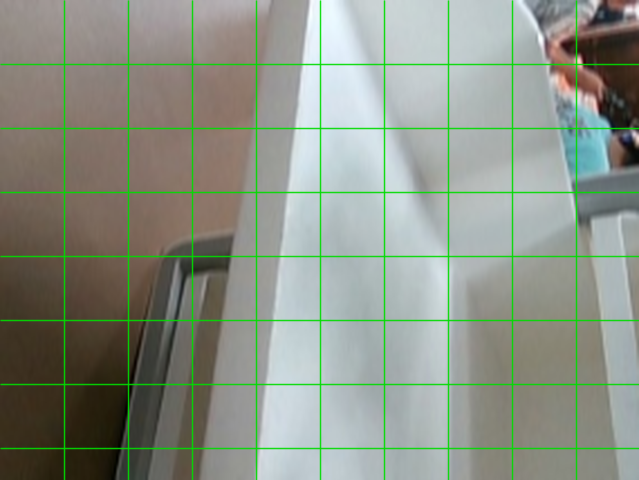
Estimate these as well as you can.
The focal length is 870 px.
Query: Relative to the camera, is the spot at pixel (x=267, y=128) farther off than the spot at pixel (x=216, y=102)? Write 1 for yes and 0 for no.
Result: 0
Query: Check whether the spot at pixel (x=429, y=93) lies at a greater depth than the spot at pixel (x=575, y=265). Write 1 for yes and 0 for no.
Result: 0
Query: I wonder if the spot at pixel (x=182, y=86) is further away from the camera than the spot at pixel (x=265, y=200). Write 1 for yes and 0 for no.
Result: 1
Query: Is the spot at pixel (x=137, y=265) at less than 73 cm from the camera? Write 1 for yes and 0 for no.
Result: 1
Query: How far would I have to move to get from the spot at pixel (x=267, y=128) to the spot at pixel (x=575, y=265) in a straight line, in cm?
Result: 23.6 cm
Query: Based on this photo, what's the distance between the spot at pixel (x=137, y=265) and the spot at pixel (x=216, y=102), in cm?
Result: 15.3 cm
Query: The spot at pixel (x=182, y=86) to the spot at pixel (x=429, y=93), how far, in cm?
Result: 20.9 cm
